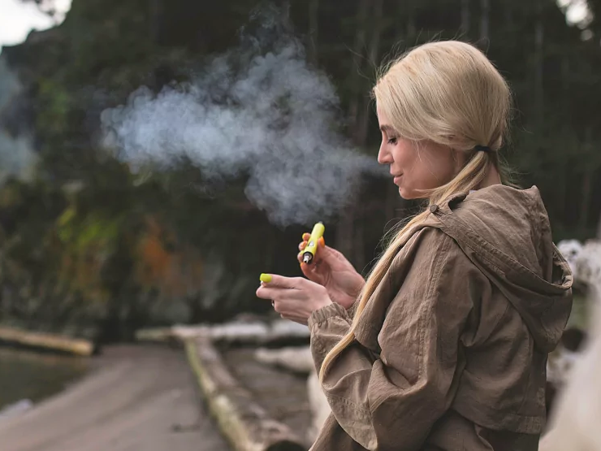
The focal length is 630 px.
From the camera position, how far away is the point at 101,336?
13.1 metres

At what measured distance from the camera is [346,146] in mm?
8410

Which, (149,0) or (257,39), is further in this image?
(149,0)

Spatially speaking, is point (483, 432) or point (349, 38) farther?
point (349, 38)

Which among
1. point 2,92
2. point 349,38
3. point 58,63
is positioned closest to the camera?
point 349,38

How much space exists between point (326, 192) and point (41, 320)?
8958 mm

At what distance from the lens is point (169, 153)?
31.4 feet

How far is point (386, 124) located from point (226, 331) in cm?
935

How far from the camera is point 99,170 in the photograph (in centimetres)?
1533

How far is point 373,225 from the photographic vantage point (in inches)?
430

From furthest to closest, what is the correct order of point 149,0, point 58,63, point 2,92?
point 2,92
point 58,63
point 149,0

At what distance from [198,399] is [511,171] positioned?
20.5 ft

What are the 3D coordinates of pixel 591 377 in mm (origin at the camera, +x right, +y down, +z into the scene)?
(312, 163, 673)

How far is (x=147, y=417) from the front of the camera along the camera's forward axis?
641 centimetres

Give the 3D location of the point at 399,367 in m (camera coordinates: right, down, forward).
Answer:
(0.19, 0.27, 1.19)

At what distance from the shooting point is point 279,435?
390 centimetres

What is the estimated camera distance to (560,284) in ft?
4.46

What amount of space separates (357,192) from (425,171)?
9.41 m

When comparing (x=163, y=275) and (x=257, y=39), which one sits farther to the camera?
(x=163, y=275)

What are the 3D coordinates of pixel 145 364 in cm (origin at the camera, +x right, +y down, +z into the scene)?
(-253, 227, 1024)

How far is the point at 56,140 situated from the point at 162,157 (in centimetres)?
799

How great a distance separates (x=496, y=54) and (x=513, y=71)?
0.39 metres

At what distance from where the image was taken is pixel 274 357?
847 cm
